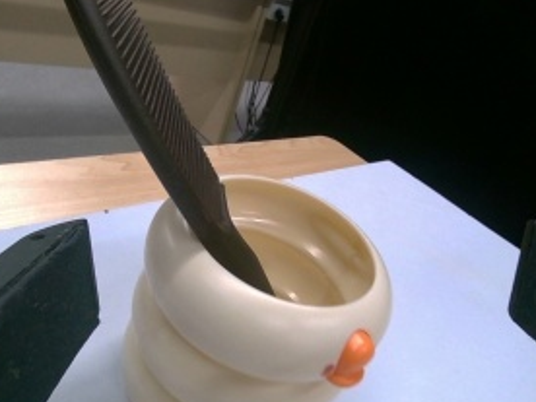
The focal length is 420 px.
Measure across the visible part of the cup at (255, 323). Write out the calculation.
True size: about 9.6 cm
Endpoints: (135, 296), (374, 350)
Size in the image = sqrt((374 - 135)^2 + (350 - 296)^2) = 245 px
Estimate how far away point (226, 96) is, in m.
1.84
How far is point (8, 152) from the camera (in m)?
1.46
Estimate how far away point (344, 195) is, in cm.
44.0
